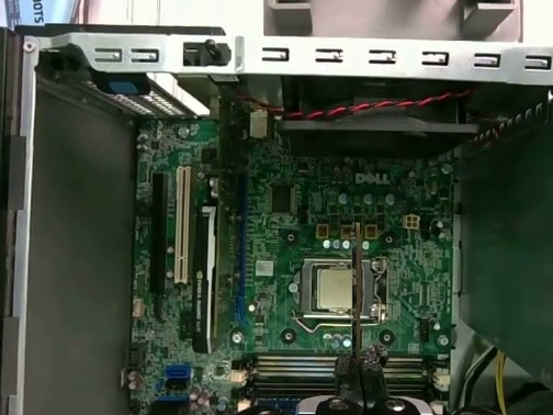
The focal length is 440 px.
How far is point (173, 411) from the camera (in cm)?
32.1
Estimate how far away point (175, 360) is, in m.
0.33
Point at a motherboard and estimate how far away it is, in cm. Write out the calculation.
Pixel: (248, 226)
Opposite edges: (134, 270), (451, 273)
Apparent size = √((451 - 134)² + (273 - 270)²) = 317 px
True size ≈ 24.2 cm
Depth = focal length × true size / apparent size = 440 × 24.2 / 317 = 33.6 cm
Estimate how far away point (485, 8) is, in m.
0.31
